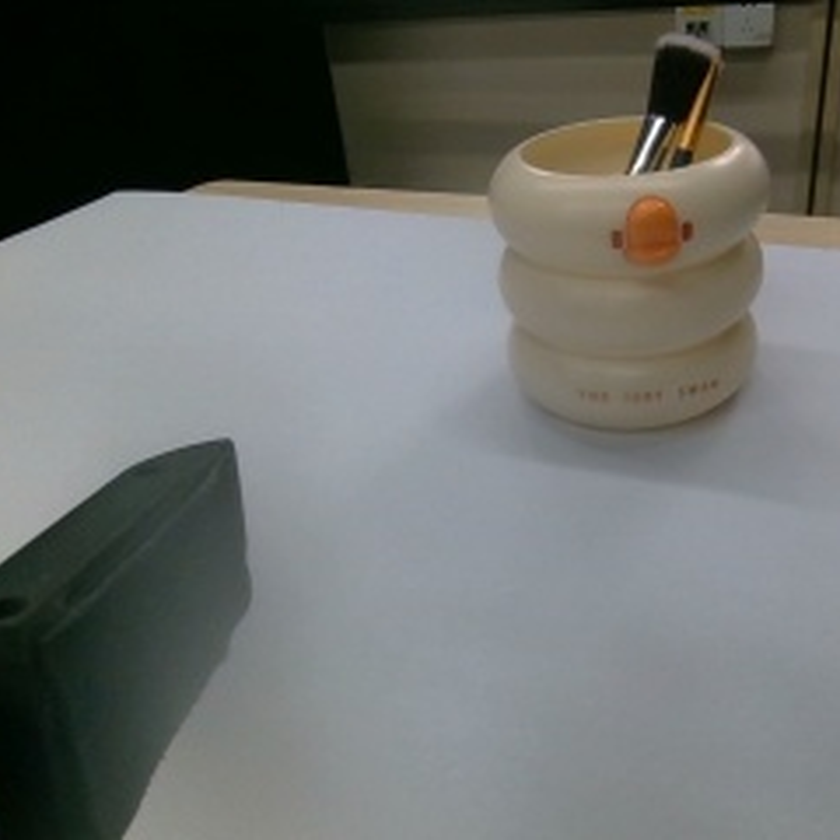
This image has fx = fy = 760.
Suppose someone pokes the cream holder seen at [628, 271] so it slides right in the picture; does it go away from the centre or toward the centre of the frame? Format: JSON
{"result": "away from the centre"}
Splitting the image down the middle, would the left piece hold more or less of the cream holder seen at [628, 271] than the right piece? Format: JSON
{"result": "less"}
